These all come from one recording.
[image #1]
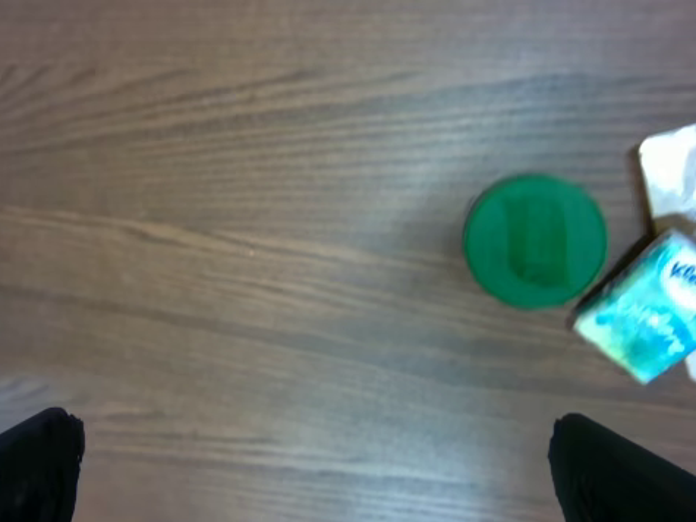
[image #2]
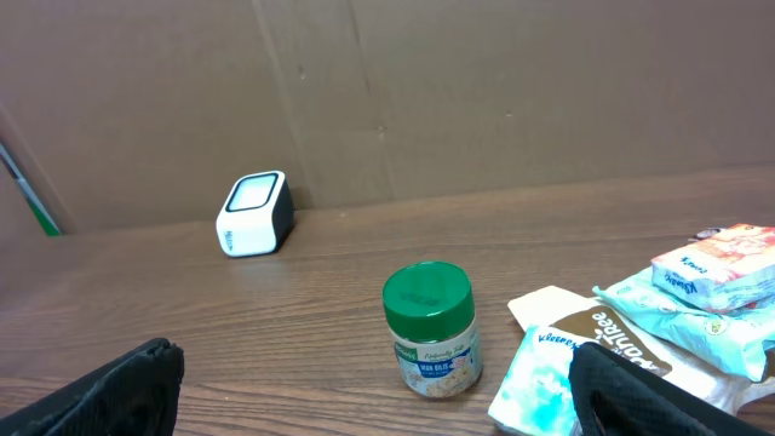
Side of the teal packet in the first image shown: right.
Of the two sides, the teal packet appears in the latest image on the right.
